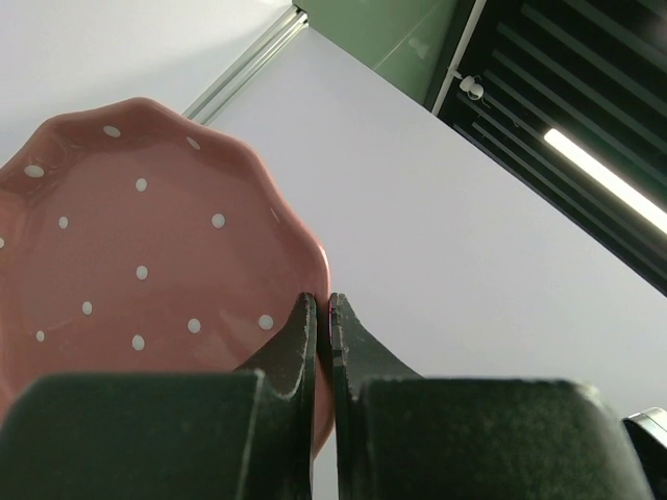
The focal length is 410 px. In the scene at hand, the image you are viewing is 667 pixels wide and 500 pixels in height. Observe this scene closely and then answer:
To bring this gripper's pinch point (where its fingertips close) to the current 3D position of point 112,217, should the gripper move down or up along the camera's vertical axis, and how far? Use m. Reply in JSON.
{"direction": "up", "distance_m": 0.037}

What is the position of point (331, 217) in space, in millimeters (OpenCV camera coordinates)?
(-5, -59, 649)

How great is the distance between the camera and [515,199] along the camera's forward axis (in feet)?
2.077

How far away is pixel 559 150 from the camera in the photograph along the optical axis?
2332 mm

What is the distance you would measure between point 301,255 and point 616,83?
2.167 metres

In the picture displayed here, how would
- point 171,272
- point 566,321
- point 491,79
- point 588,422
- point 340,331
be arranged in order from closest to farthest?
point 588,422
point 340,331
point 171,272
point 566,321
point 491,79

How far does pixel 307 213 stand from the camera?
653 millimetres

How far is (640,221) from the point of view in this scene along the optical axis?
2238 millimetres

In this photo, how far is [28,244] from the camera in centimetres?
19.9

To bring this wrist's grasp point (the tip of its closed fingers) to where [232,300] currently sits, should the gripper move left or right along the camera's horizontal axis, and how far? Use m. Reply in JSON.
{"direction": "left", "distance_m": 0.041}

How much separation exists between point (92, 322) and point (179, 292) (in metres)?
0.049

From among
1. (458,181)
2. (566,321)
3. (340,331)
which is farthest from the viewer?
(458,181)

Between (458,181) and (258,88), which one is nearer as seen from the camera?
(458,181)

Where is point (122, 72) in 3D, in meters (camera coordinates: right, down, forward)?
(-0.283, -0.242, 0.535)

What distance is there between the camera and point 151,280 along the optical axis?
18.3 centimetres

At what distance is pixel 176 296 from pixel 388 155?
1.776 ft

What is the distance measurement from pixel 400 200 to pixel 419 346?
0.745 feet

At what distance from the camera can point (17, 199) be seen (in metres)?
0.197

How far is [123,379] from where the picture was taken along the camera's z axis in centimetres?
3.4

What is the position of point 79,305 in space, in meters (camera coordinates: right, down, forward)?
(-0.121, 0.025, 0.191)

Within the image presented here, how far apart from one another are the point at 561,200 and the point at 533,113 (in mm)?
700

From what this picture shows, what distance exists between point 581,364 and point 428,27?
1.653 m

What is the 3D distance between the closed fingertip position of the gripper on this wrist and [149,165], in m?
0.110

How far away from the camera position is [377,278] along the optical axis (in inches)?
24.48

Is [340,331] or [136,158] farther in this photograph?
[136,158]

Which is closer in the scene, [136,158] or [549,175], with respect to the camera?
[136,158]

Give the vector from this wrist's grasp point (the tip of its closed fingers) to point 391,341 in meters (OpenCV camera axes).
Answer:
(0.085, 0.109, 0.449)
